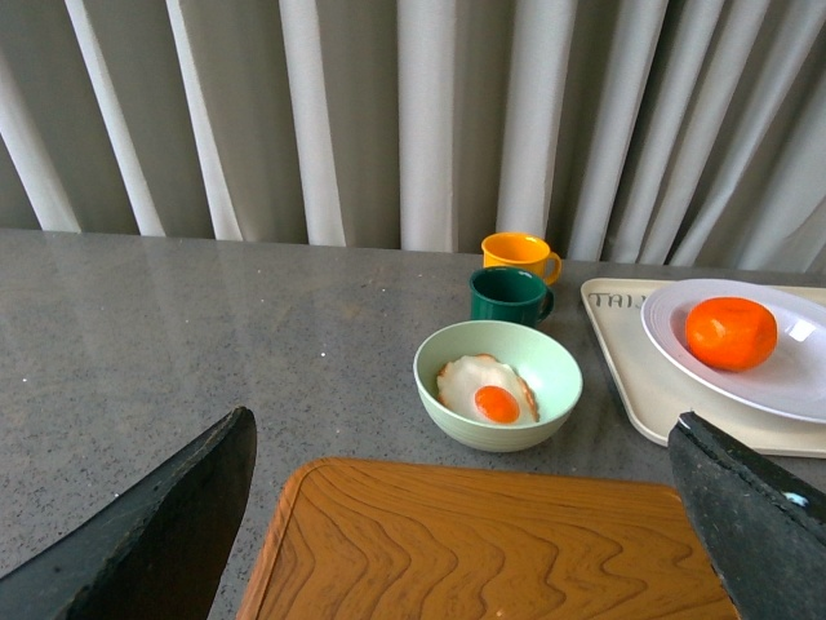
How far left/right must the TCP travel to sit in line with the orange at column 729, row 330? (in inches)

10.7 inches to the right.

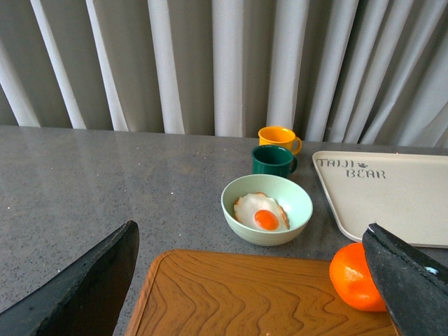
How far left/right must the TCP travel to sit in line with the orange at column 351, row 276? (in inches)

4.8 inches to the right.

